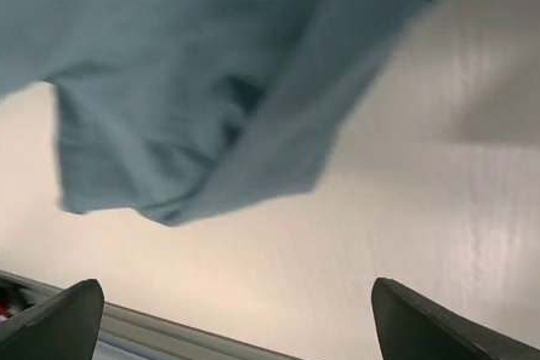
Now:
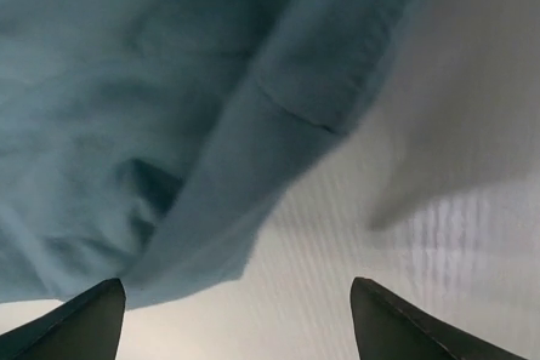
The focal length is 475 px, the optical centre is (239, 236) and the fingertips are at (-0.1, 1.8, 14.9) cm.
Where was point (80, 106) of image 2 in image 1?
[193, 18]
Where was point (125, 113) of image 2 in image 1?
[230, 23]
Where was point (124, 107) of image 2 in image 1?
[230, 17]
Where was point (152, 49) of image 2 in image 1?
out of view
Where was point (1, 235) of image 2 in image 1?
[105, 148]
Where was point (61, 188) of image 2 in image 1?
[167, 95]
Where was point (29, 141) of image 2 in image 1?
[144, 55]
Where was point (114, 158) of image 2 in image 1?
[214, 68]
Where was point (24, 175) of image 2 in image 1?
[136, 87]
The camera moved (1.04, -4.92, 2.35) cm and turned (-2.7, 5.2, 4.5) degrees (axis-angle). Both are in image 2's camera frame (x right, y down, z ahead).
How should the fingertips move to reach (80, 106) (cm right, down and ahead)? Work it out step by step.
Match in image 1: (193, 18)
Lens distortion: small
Corrected for the turn = (193, 18) rotated by (2.7, -5.2, -4.5) degrees = (129, -7)
Disparity in y = -7 - 106 = -113 px
Pixels from centre = -7 - 236 = -243 px
Depth = (focal length · move down - pixels from centre · move ahead) / disparity = (475 · (-4.92) - (-243) · 2.35) / (-113) = (-2337 - (-571.05)) / (-113) = -1765.95 / (-113) = 15.6 cm
Right of the camera = (x - centre x) · depth / focal length = (80 - 239) · 15.6 / 475 = -5.2 cm
Down from the camera = (y - centre y) · depth / focal length = (106 - 236) · 15.6 / 475 = -4.3 cm
From the fingertips = (right, down, depth) - fingertips = (-5.2, -4.3, 15.6) - (-0.1, 1.8, 14.9) = (-5.1, -6.1, 0.7) cm
Between the fingers? no
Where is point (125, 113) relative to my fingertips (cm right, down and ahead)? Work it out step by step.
Match in image 1: (230, 23)
Lens distortion: small
Corrected for the turn = (230, 23) rotated by (2.7, -5.2, -4.5) degrees = (168, -3)
Disparity in y = -3 - 113 = -116 px
Pixels from centre = -3 - 236 = -239 px
Depth = (focal length · move down - pixels from centre · move ahead) / disparity = (475 · (-4.92) - (-239) · 2.35) / (-116) = (-2337 - (-561.65)) / (-116) = -1775.35 / (-116) = 15.3 cm
Right of the camera = (x - centre x) · depth / focal length = (125 - 239) · 15.3 / 475 = -3.7 cm
Down from the camera = (y - centre y) · depth / focal length = (113 - 236) · 15.3 / 475 = -4.0 cm
From the fingertips = (right, down, depth) - fingertips = (-3.7, -4.0, 15.3) - (-0.1, 1.8, 14.9) = (-3.6, -5.8, 0.4) cm
Between the fingers? no
